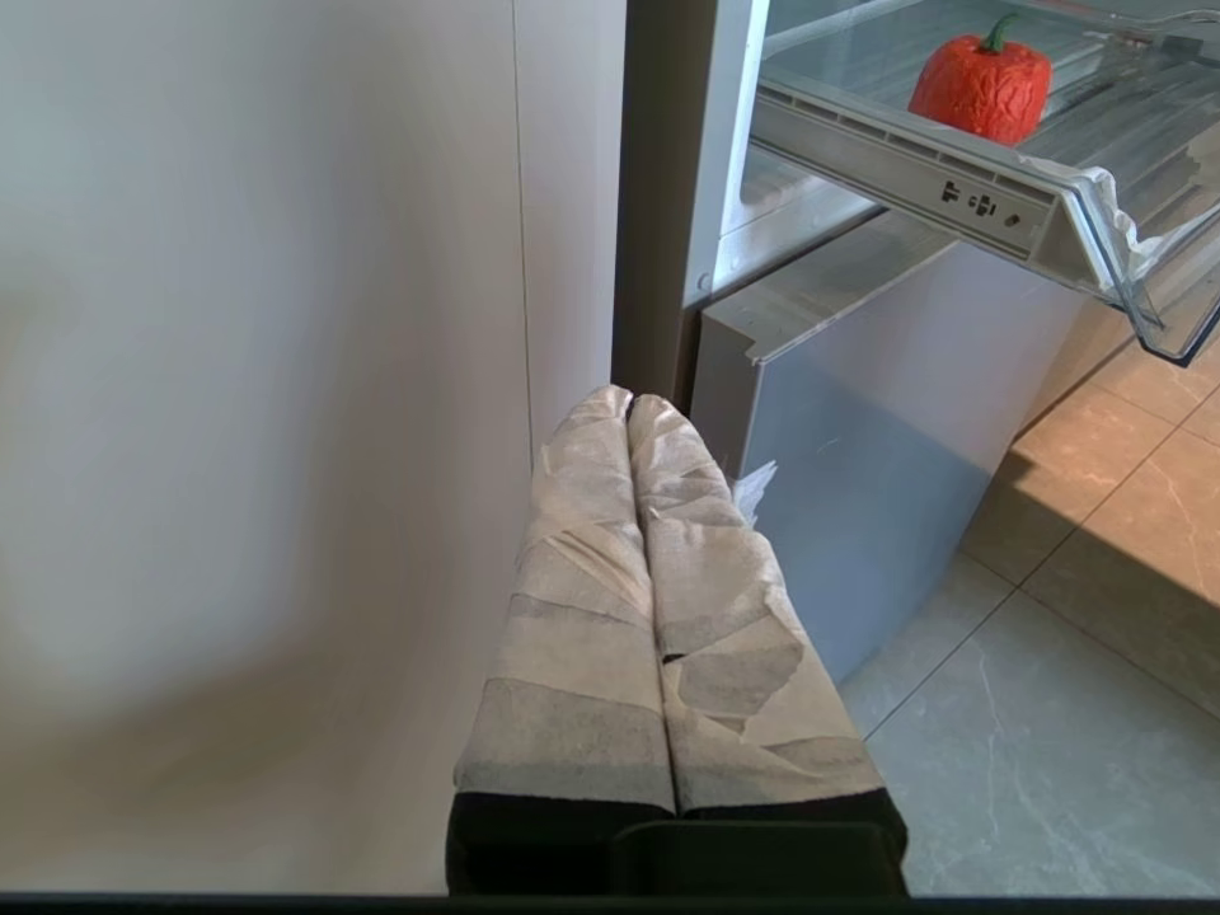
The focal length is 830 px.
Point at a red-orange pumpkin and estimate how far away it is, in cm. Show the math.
Position in the image: (985, 78)
Edge pixels: (934, 53), (1047, 92)
Size in the image = √((1047 - 934)² + (92 - 53)²) = 120 px
True size ≈ 7.0 cm
Distance from the camera = focal length · true size / size in the image = 830 · 7.0 / 120 = 48.4 cm
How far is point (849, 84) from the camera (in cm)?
57.2
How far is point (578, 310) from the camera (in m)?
0.459
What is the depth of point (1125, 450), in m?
1.483
